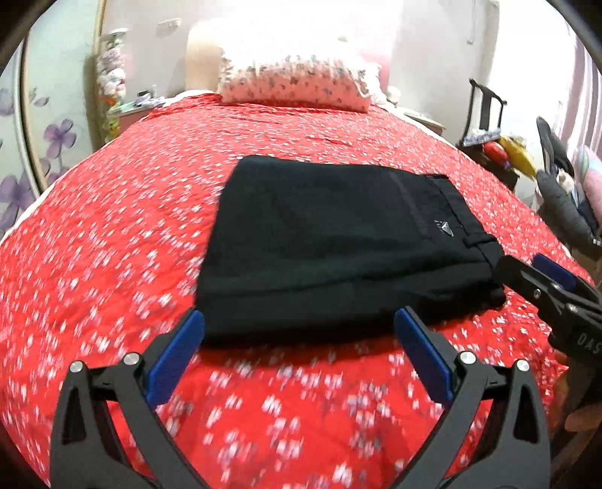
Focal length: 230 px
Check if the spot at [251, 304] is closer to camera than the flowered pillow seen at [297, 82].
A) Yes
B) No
A) Yes

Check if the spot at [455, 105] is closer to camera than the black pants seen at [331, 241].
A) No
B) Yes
A) No

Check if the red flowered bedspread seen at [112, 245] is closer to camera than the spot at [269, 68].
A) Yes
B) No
A) Yes

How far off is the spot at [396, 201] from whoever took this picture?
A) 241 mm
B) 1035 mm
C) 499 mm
A) 241 mm

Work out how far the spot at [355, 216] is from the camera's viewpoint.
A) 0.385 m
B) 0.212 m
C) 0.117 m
B) 0.212 m

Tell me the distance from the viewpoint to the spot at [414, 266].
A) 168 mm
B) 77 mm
A) 168 mm

